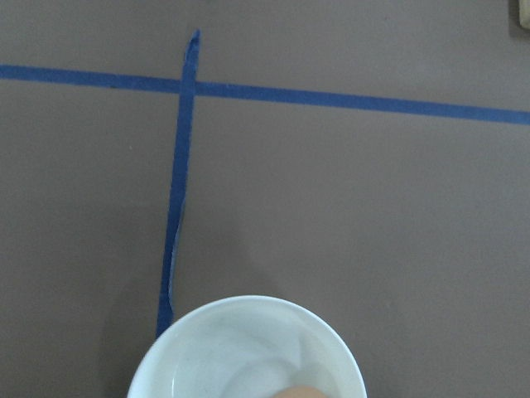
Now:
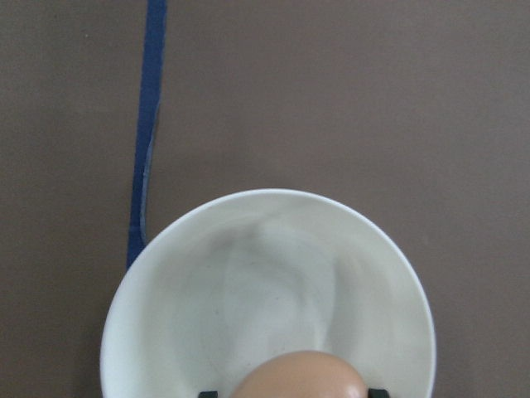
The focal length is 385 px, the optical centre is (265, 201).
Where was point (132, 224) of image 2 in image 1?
[162, 292]
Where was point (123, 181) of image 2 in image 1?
[156, 259]
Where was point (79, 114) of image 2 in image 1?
[124, 208]
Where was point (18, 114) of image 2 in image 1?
[78, 207]
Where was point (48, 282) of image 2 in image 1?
[97, 337]
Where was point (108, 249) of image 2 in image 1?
[143, 312]
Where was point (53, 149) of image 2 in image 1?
[104, 234]
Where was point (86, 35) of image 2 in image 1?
[131, 147]
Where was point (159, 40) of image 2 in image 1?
[186, 151]
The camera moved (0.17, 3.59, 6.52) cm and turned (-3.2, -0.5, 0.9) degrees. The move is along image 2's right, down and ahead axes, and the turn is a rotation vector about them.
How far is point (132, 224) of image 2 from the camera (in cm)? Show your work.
Match in image 1: (162, 292)
Lens distortion: small
Corrected for the turn = (162, 292) rotated by (3.2, 0.5, -0.9) degrees = (168, 271)
Parallax in y = 271 − 224 = 47 px
Pixels from centre = 271 − 201 = 70 px
Depth = (focal length × move down − pixels from centre × move ahead) ÷ parallax = (385 × 3.59 − 70 × 6.52) ÷ 47 = (1382.15 − 456.4) ÷ 47 = 925.75 ÷ 47 = 19.7 cm
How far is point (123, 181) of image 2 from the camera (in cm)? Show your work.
Match in image 1: (156, 259)
Lens distortion: small
Corrected for the turn = (156, 259) rotated by (3.2, 0.5, -0.9) degrees = (161, 239)
Parallax in y = 239 − 181 = 58 px
Pixels from centre = 239 − 201 = 38 px
Depth = (focal length × move down − pixels from centre × move ahead) ÷ parallax = (385 × 3.59 − 38 × 6.52) ÷ 58 = (1382.15 − 247.76) ÷ 58 = 1134.39 ÷ 58 = 19.6 cm
